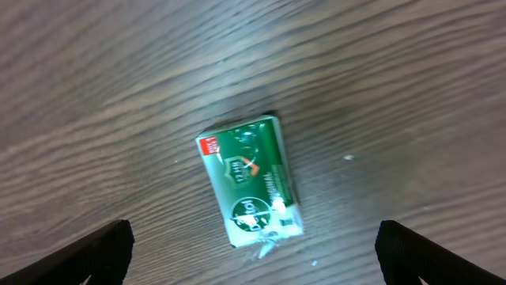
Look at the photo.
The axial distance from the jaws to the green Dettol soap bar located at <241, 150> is 7.5 centimeters.
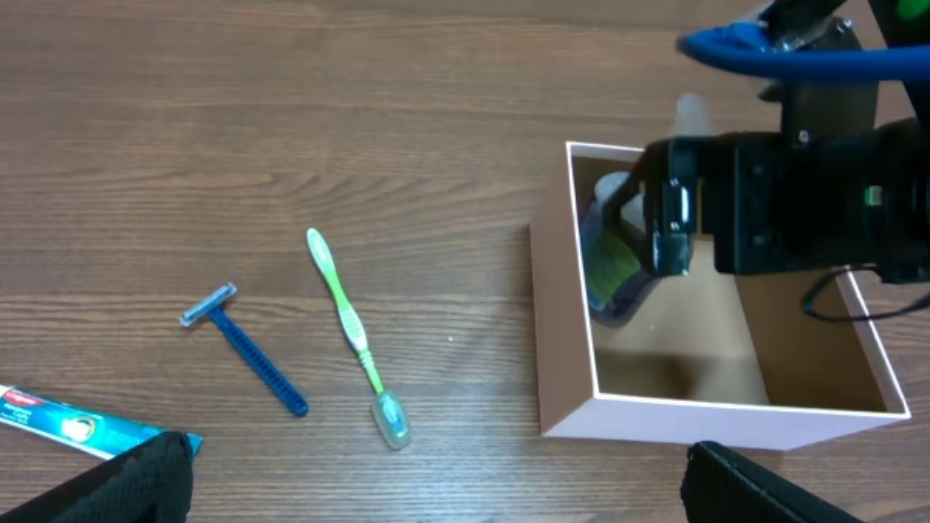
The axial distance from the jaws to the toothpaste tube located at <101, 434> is 16.5 centimeters.
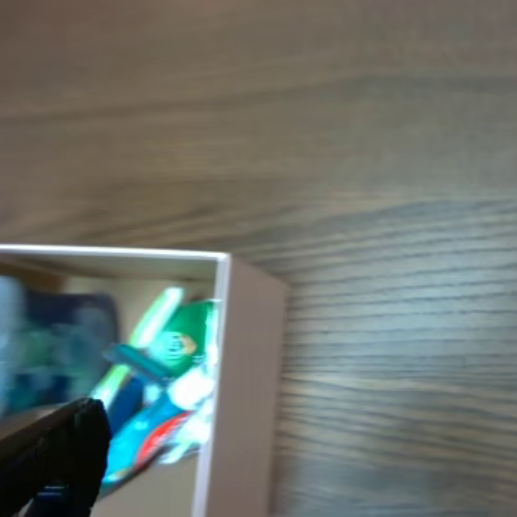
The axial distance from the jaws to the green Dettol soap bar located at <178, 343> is 17.6 centimeters.
